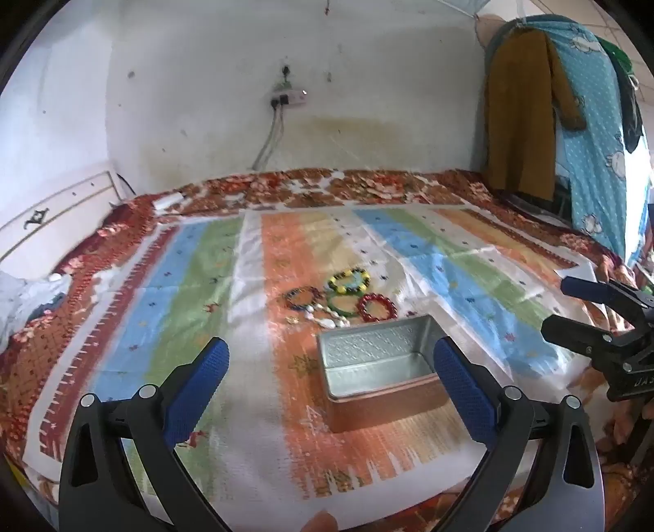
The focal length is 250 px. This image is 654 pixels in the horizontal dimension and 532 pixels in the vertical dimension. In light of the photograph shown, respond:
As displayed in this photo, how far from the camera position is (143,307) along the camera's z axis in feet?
1.26

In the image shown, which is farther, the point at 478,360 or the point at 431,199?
the point at 431,199

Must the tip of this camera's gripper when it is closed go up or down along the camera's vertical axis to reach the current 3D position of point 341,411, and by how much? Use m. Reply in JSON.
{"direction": "down", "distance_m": 0.092}

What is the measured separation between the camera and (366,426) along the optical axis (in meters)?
0.23

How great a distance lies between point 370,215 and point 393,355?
0.62m

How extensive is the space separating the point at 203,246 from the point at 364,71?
1.09 m

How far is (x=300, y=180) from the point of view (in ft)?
3.60

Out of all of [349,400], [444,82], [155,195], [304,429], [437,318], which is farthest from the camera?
[444,82]

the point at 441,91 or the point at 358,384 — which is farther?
the point at 441,91

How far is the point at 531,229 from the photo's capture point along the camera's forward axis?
2.679ft

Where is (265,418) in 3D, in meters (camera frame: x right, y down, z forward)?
(-0.072, 0.161, 0.232)

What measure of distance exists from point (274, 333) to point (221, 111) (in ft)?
3.60

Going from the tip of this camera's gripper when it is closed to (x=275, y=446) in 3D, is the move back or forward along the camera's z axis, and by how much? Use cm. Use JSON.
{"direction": "forward", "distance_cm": 7.2}

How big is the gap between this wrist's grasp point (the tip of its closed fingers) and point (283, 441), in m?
0.17

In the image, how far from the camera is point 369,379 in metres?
0.29

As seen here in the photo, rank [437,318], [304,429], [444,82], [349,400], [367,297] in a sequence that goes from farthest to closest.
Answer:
[444,82], [367,297], [437,318], [304,429], [349,400]

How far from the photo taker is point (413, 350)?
1.024 feet

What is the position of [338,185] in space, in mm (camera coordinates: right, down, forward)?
(32, -381, 1086)

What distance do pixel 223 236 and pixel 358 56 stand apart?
1067mm

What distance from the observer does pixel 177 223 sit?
2.539ft

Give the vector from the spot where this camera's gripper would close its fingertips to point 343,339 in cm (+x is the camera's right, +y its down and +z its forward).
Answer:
(1.4, 4.3, 14.8)

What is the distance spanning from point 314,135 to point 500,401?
4.067 ft

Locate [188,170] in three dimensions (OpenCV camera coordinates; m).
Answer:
(-0.703, -0.491, 1.022)

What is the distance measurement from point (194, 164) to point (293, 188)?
0.53 m

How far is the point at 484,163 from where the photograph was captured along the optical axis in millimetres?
1305

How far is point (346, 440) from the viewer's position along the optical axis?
21.4 cm

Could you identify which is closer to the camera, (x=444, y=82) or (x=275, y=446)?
(x=275, y=446)
